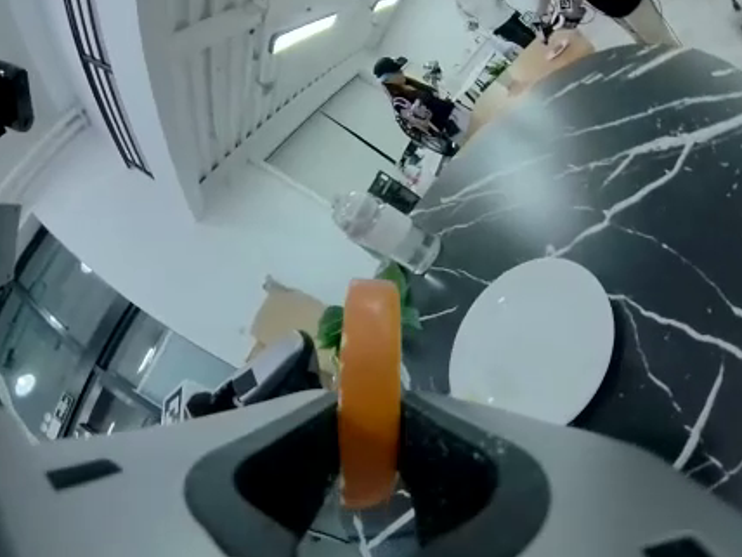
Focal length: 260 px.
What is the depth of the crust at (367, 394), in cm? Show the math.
Actual span ≈ 2.3 cm
Edge pixels: (338, 394), (401, 394)
Apparent span = 401 - 338 = 63 px
Depth = focal length × actual span / apparent span = 260 × 2.3 / 63 = 9.5 cm
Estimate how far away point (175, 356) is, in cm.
257.3
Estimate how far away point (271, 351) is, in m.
0.219
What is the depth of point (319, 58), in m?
3.562
